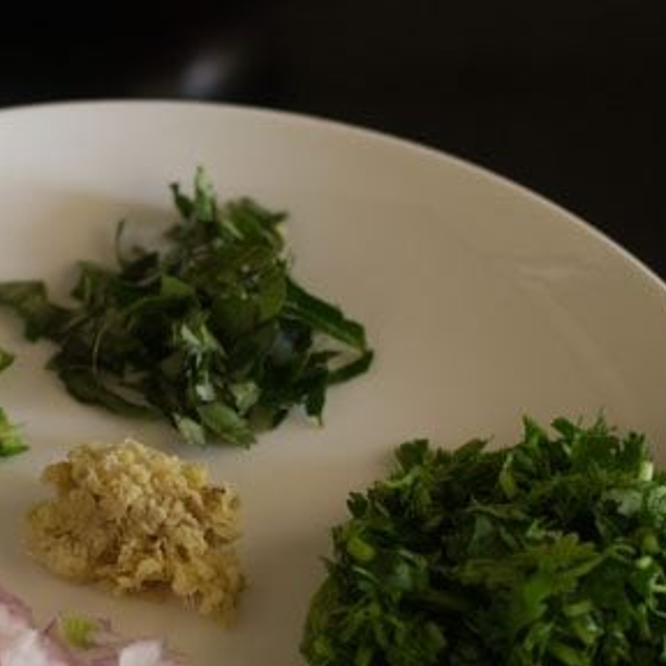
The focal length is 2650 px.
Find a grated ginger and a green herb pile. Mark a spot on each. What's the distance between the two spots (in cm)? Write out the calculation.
Grated ginger: pixel (139, 526), depth: about 53.4 cm
Green herb pile: pixel (533, 616), depth: about 49.0 cm
Offset across the image: about 7.4 cm
Depth offset = 53.4 - 49.0 = 4.4 cm
Distance = sqrt(offset across the image^2 + depth offset^2) = sqrt(7.4^2 + 4.4^2) = 8.6 cm
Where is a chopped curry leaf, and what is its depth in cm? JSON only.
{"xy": [197, 327], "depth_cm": 57.1}
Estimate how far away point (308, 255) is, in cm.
59.8
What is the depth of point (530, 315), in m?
0.580
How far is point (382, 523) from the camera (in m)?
0.526
